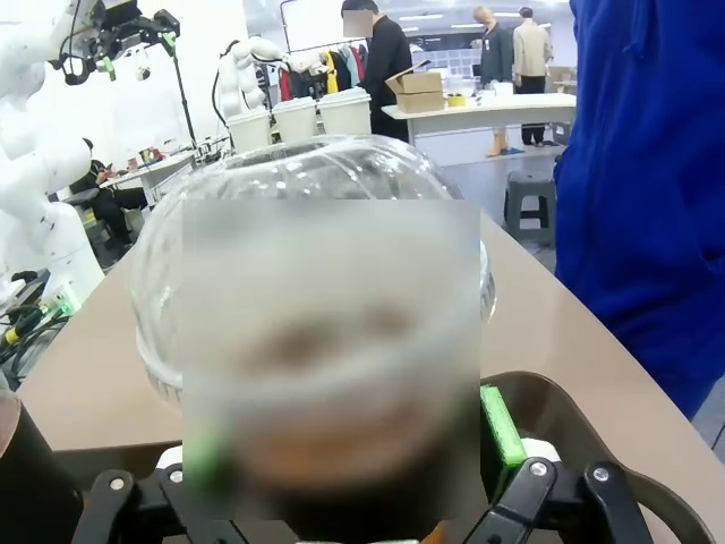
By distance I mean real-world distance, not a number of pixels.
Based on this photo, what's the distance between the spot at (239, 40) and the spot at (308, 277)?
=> Approx. 101.8 inches
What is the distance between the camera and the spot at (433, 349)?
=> Approx. 3.5 inches
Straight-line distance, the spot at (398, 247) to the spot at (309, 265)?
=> Approx. 0.8 inches
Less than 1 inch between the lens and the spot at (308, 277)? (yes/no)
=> No
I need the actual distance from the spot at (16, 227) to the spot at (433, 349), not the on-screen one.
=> Approx. 38.4 inches
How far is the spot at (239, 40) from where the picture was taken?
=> Approx. 82.3 inches
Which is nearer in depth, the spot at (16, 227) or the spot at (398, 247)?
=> The spot at (398, 247)
